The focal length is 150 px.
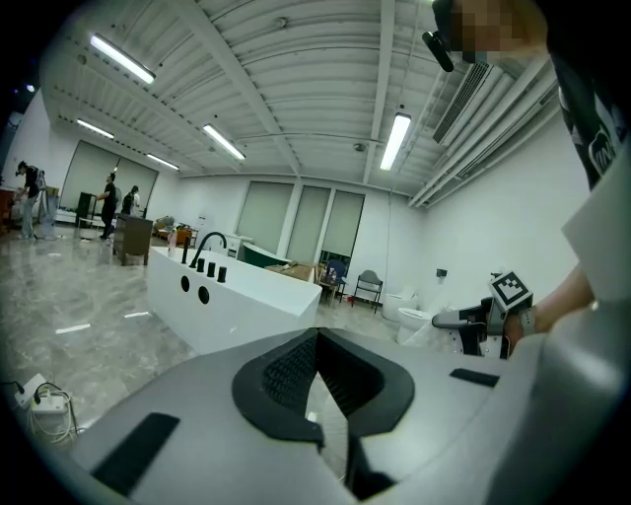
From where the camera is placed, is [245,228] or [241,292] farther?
[245,228]

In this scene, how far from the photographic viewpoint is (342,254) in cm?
370.0

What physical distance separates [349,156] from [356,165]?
13.00 inches

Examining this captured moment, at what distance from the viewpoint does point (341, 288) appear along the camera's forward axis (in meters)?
3.49

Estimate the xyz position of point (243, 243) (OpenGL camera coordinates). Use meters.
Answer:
(-1.874, 0.322, -3.619)

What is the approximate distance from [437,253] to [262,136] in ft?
13.16

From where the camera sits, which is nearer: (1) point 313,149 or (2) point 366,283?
(1) point 313,149

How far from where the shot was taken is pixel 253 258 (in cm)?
324.2

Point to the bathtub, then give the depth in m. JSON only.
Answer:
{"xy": [232, 301], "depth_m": 0.712}

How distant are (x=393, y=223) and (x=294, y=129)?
9.822ft

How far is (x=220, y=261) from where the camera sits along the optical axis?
1.28 metres

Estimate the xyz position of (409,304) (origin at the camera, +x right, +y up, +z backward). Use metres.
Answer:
(1.738, -0.903, -2.422)

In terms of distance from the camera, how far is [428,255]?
2.76m

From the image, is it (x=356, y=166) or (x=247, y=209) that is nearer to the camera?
(x=356, y=166)

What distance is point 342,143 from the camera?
94.25 inches

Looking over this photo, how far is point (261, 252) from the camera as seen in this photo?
11.252 ft

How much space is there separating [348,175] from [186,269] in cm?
372.2

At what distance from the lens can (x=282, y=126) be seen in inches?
87.45
